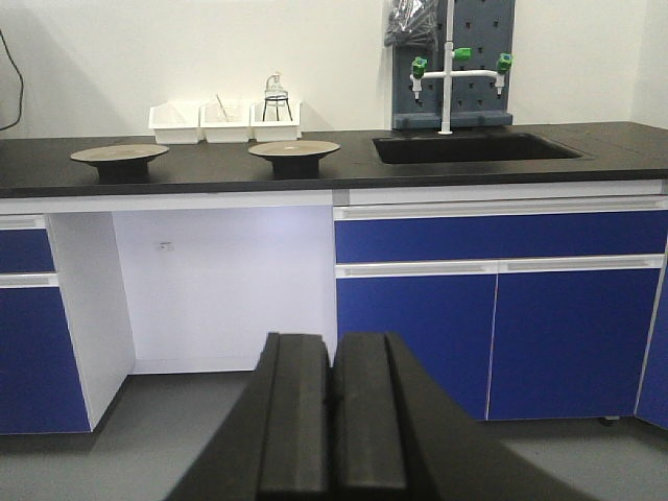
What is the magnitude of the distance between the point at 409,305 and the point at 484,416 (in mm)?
380

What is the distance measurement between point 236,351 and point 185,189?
2.424ft

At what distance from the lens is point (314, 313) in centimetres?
165.5

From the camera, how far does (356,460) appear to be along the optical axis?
7.7 centimetres

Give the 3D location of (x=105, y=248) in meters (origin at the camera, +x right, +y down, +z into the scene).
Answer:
(-0.654, 0.039, 1.496)

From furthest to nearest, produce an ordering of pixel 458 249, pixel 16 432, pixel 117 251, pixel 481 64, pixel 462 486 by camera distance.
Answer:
pixel 481 64 > pixel 117 251 > pixel 16 432 > pixel 458 249 > pixel 462 486

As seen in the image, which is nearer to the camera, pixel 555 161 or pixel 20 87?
pixel 555 161

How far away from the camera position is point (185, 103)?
5.900ft

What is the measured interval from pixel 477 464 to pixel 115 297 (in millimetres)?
1628

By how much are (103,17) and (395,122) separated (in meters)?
1.016

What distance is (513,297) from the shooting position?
4.081 feet

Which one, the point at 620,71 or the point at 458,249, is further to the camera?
the point at 620,71

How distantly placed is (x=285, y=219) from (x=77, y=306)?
0.599 meters

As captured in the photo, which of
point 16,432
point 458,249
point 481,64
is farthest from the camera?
point 481,64

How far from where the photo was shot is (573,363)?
51.14 inches

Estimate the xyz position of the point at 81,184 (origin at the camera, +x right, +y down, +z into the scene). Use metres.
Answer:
(-0.554, -0.113, 1.147)

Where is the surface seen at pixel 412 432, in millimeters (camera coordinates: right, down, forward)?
(12, 30, 78)

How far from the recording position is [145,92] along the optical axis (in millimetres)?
1786

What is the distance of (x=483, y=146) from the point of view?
162.8 centimetres

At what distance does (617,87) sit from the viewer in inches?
70.75

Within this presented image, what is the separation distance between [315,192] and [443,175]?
0.923 feet

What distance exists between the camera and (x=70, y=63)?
175.3 cm

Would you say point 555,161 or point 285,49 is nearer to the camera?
point 555,161
